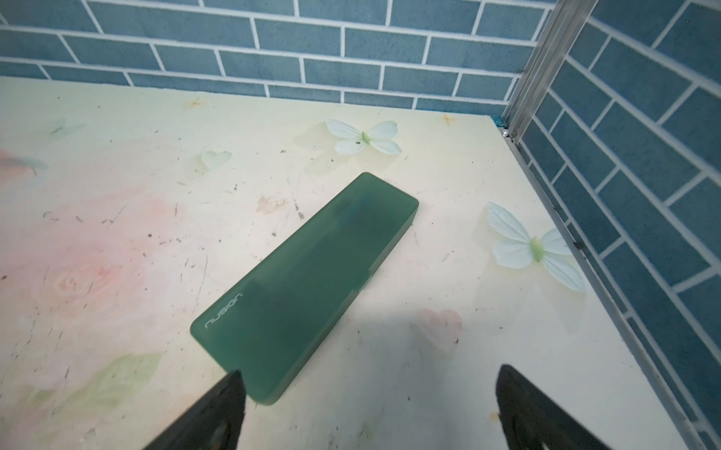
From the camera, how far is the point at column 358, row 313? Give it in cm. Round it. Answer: The point at column 358, row 313 sits about 20 centimeters away.
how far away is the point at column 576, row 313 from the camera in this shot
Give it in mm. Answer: Roughly 218 millimeters.
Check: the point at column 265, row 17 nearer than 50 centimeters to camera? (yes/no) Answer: yes
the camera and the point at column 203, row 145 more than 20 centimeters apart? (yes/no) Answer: yes
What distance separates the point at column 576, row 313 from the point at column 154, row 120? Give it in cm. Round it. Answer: The distance is about 53 centimeters.
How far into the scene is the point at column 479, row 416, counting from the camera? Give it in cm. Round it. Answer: Maybe 17 centimeters.
